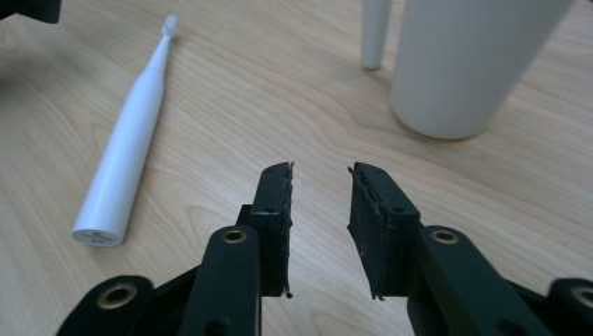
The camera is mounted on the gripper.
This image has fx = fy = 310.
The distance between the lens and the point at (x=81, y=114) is 25.3 cm.
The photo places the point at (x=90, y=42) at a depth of 32.0 cm.
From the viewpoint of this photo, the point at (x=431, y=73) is 16.6 cm away.
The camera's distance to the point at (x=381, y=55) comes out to 23.7 cm.
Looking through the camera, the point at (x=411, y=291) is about 7.4 cm away.
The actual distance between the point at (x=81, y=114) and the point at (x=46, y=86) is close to 6.9 cm.
